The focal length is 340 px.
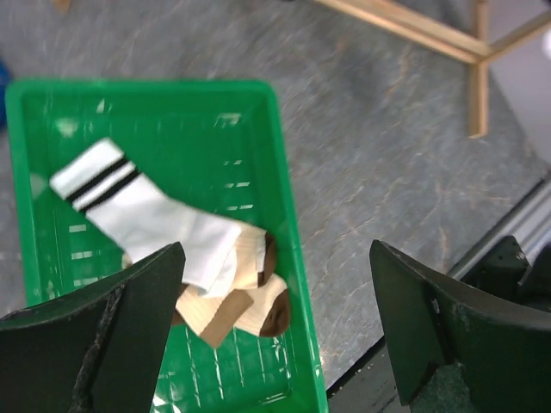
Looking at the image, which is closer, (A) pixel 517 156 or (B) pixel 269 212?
(B) pixel 269 212

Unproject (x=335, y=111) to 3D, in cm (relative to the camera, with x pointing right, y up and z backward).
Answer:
(7.7, 13.5, -47.0)

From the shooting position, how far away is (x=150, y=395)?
0.110m

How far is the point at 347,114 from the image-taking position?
47.7 centimetres

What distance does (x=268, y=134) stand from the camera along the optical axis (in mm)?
377

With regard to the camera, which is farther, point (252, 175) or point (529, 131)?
point (529, 131)

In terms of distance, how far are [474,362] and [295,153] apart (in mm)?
386

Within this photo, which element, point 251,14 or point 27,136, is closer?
point 27,136

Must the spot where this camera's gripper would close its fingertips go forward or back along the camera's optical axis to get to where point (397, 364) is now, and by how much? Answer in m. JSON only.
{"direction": "back", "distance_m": 0.034}

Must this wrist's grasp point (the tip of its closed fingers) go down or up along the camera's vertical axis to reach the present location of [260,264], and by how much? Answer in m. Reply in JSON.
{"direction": "down", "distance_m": 0.044}

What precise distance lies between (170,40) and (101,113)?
0.421 ft

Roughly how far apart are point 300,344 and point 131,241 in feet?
0.673

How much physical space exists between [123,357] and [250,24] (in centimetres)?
45.0

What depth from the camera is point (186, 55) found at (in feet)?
1.334

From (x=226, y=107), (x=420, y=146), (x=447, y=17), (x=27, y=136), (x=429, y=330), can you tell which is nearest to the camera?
(x=429, y=330)

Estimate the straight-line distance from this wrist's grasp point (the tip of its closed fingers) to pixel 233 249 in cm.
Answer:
22.4

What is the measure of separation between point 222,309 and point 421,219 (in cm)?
31.7

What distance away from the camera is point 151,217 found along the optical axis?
0.339 metres

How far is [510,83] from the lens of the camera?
1.957 ft

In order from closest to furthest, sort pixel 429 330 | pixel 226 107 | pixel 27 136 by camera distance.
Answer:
1. pixel 429 330
2. pixel 27 136
3. pixel 226 107

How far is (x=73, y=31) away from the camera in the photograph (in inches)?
14.40

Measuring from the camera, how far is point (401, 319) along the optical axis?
0.110 meters

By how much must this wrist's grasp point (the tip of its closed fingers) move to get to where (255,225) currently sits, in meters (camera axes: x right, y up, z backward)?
(-0.028, -0.003, -0.254)

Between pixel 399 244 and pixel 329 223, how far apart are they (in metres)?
0.114

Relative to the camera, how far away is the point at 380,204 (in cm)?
47.6

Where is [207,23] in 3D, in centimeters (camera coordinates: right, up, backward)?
(-9.2, 23.2, -42.1)

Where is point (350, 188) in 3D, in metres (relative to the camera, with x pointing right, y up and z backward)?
(0.096, 0.026, -0.462)
